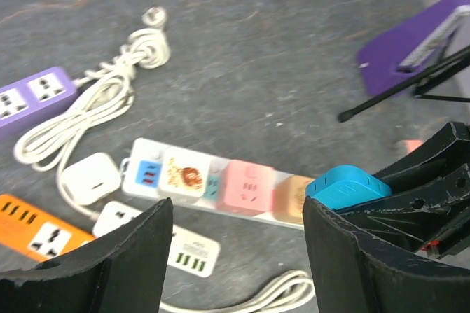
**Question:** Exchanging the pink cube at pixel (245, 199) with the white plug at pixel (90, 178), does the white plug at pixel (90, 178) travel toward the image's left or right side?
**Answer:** right

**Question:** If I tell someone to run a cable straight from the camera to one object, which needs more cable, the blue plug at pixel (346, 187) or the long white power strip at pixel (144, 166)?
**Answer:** the long white power strip

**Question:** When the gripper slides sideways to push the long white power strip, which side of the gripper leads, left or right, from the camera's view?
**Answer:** left

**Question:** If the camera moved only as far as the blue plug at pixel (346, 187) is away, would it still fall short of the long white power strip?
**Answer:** yes

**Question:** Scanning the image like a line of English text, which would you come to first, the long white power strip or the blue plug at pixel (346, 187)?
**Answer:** the long white power strip

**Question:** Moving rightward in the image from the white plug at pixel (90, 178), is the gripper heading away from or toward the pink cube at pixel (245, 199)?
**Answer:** toward

